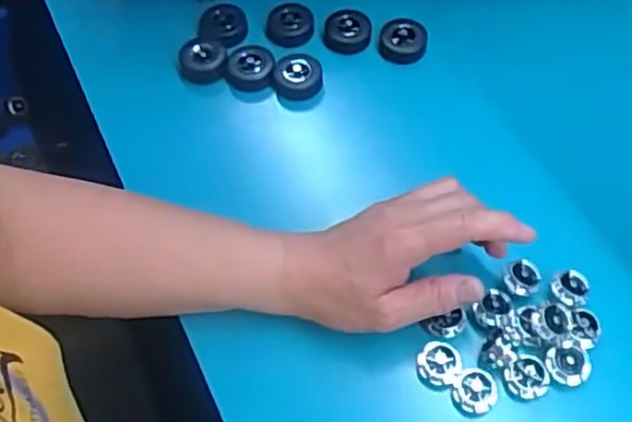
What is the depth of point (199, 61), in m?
0.558
